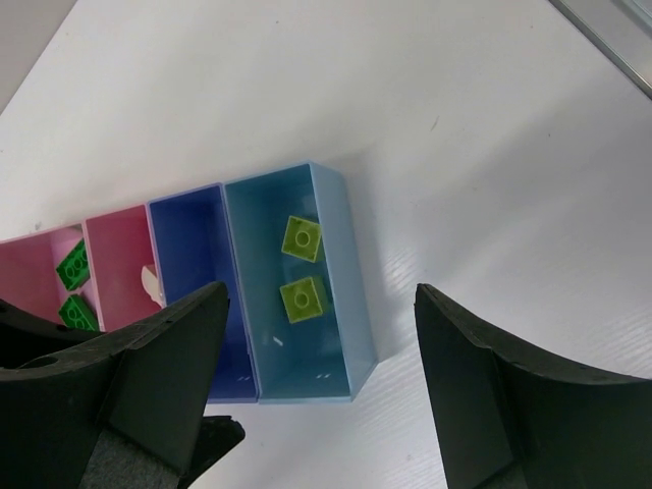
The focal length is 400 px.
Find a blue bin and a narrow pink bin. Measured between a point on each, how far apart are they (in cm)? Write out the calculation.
Blue bin: at (318, 359), depth ≈ 35.1 cm
Narrow pink bin: at (118, 241), depth ≈ 37.4 cm
Difference across the image ≈ 21.5 cm
Depth difference = 37.4 - 35.1 = 2.3 cm
Distance = √(difference across the image² + depth difference²) = √(21.5² + 2.3²) = 21.6 cm
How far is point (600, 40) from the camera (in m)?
0.274
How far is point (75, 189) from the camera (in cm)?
44.8
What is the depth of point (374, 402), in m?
0.340
